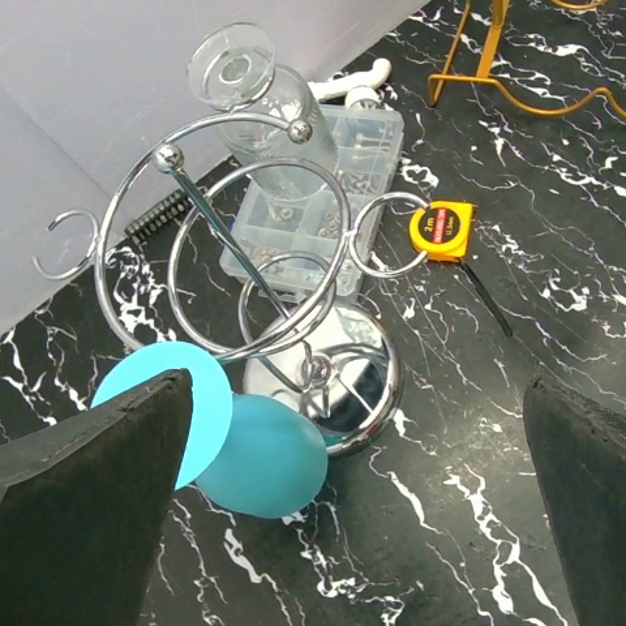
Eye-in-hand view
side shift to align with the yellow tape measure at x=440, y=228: 0.074 m to the right.
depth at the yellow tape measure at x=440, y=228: 0.532 m.
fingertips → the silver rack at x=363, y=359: 0.356 m.
